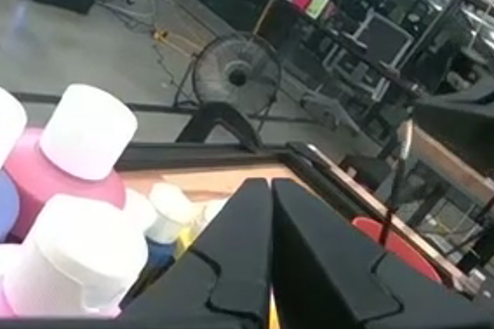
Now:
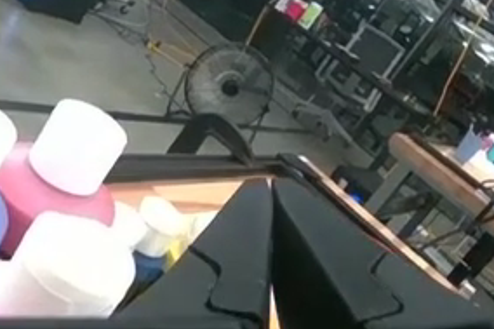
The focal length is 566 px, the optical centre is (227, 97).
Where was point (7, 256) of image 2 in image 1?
[19, 240]
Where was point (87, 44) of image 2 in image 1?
[95, 35]
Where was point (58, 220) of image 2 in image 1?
[70, 202]
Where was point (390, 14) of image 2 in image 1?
[398, 3]
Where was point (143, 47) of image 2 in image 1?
[150, 38]
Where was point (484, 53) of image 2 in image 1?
[493, 41]
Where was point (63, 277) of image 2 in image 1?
[76, 260]
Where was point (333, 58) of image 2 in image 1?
[340, 47]
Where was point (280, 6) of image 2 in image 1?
out of view
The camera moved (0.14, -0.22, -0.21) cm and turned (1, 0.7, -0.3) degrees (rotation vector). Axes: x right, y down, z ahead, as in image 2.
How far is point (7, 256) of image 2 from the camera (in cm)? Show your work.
Same point in image 1: (19, 240)
Lens distortion: small
Corrected for the turn = (19, 240) rotated by (-1, -0.7, 0.3) degrees = (9, 250)
Disparity in y = 250 - 256 = -6 px, too small to triangulate
Depth by eye ~ 16.8 cm
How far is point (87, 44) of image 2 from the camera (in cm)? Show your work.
Same point in image 1: (95, 35)
Lens distortion: small
Corrected for the turn = (95, 35) rotated by (-1, -0.7, 0.3) degrees = (88, 44)
Disparity in x = 88 - 87 = 1 px, too small to triangulate
Depth by eye ~ 379.1 cm
